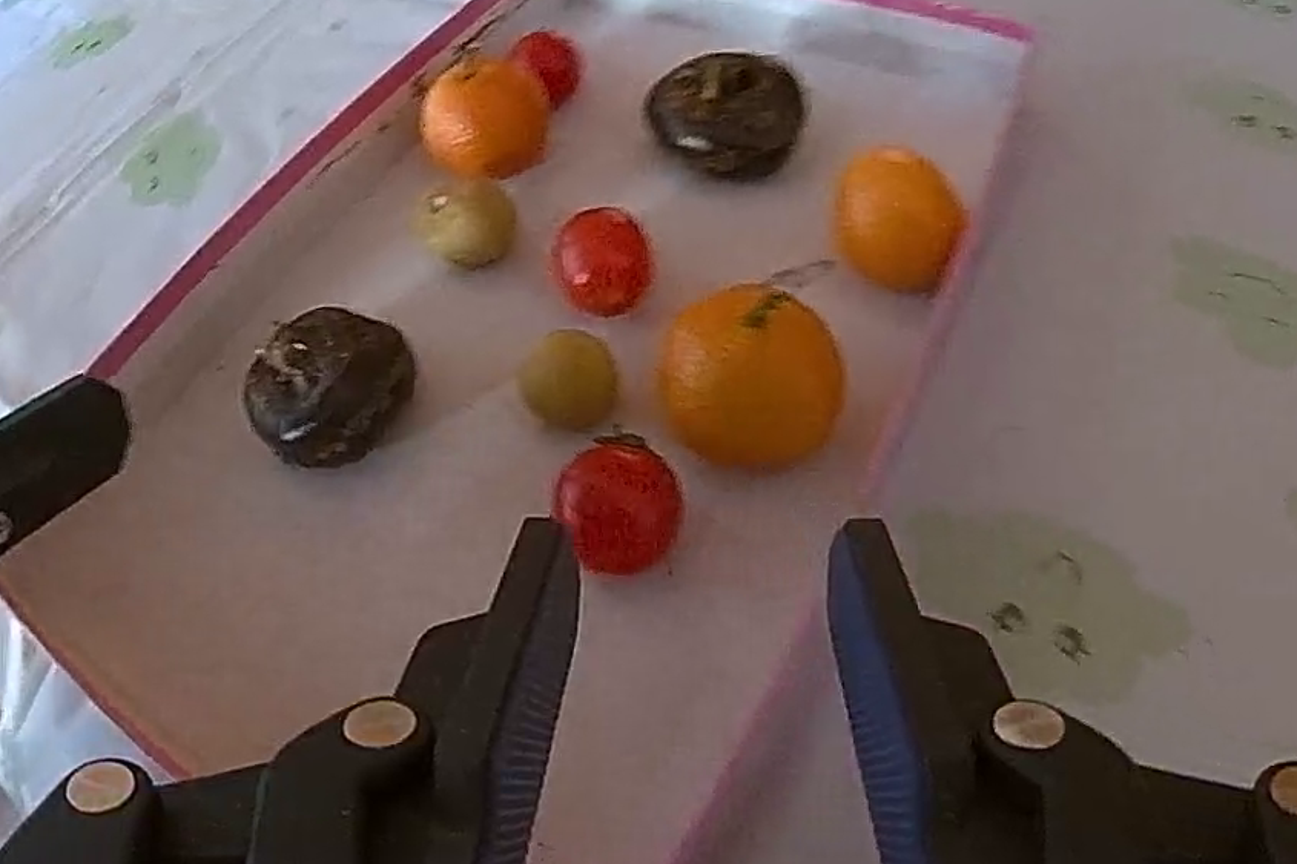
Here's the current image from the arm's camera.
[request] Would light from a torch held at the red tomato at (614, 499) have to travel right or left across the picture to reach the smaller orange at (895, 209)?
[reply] right
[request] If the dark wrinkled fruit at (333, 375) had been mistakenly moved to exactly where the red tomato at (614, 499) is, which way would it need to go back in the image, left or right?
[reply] left
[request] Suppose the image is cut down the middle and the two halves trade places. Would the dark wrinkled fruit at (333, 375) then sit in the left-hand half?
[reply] no
